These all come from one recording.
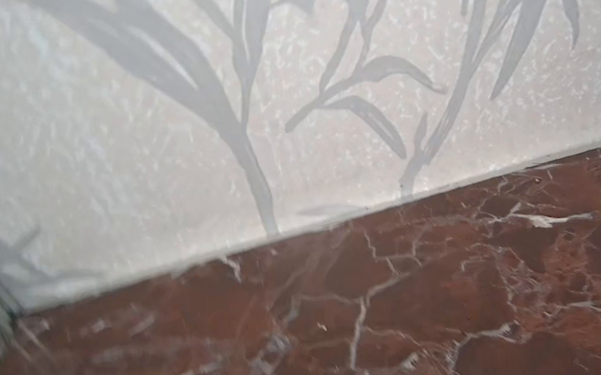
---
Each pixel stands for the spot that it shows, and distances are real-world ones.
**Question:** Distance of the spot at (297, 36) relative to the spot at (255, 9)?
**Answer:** approximately 0.055 meters

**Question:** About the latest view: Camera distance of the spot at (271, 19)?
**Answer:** approximately 0.470 meters

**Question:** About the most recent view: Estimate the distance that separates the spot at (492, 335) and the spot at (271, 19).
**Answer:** approximately 0.387 meters

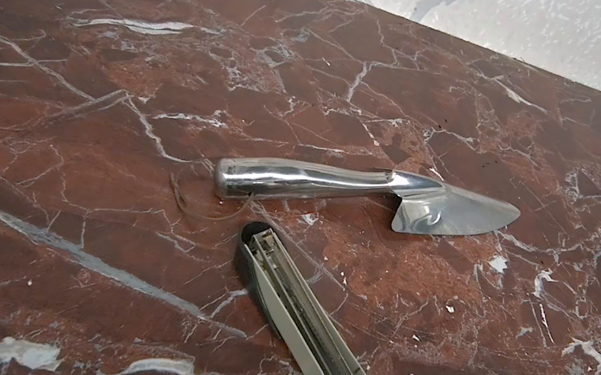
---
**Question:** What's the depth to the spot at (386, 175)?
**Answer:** approximately 0.320 meters

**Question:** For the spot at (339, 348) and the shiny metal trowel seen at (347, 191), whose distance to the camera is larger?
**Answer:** the shiny metal trowel seen at (347, 191)

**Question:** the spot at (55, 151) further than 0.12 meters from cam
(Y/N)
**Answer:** Y

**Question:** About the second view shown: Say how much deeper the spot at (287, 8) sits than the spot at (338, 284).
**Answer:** approximately 0.205 meters

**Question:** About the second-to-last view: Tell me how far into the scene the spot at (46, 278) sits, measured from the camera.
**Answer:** approximately 0.592 meters

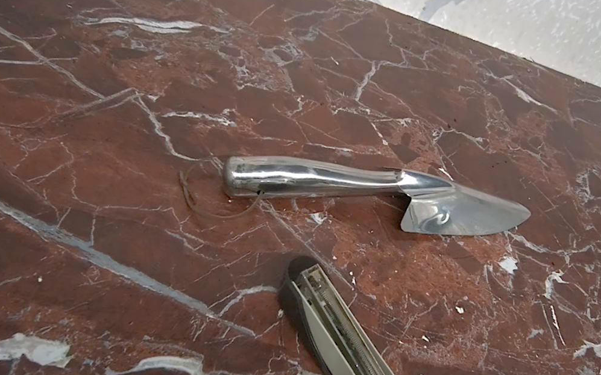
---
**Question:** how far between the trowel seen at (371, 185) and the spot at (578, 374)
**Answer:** approximately 0.206 meters

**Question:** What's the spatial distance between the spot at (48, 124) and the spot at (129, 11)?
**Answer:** approximately 0.150 meters

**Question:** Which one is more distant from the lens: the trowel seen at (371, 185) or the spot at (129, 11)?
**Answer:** the spot at (129, 11)

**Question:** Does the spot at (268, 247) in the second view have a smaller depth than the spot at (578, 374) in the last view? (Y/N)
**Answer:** Y

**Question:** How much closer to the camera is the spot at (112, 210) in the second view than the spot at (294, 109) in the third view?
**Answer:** 0.109 meters

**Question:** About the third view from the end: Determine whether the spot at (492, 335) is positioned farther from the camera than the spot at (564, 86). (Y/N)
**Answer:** N

